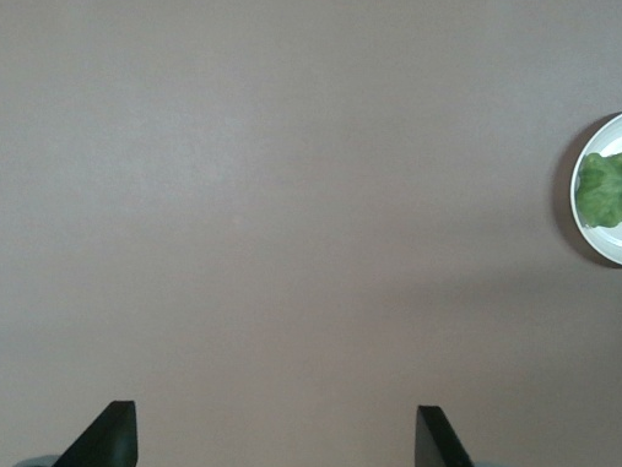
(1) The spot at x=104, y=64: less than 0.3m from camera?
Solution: No.
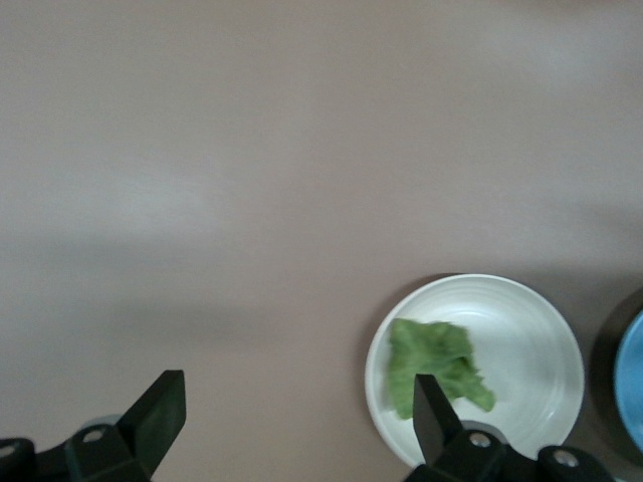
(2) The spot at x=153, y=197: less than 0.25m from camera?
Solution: No.
